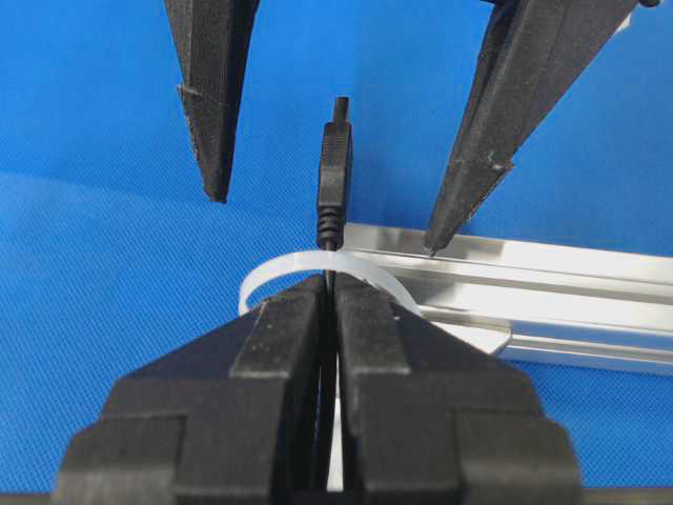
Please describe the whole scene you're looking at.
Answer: A thin black cable-like piece stands upright in the middle, with a white ring-shaped edge around its lower part. Dark gripper parts reach in from the top and bottom of the view. A silver metal bar lies on the right, and the background is a textured blue surface.
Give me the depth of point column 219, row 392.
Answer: 0.087 metres
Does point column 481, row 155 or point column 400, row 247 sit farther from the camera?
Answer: point column 400, row 247
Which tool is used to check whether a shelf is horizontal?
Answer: A spirit level
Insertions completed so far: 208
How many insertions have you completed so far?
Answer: 208 insertions
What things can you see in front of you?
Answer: Dark gripper fingers, a black cable-like piece, a white ring, a silver metal bar, a blue surface
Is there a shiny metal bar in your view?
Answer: Yes
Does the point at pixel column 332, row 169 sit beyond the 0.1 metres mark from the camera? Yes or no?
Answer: yes
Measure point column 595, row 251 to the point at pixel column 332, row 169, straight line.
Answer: 0.103 metres
